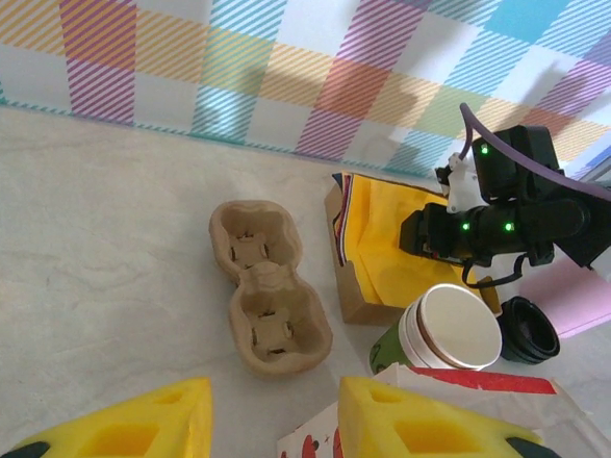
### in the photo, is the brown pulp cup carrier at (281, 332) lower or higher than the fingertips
higher

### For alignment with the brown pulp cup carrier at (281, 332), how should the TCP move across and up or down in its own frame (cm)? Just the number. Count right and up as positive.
[1.1, -22.7]

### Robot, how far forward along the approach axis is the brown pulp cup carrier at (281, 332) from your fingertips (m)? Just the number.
0.314

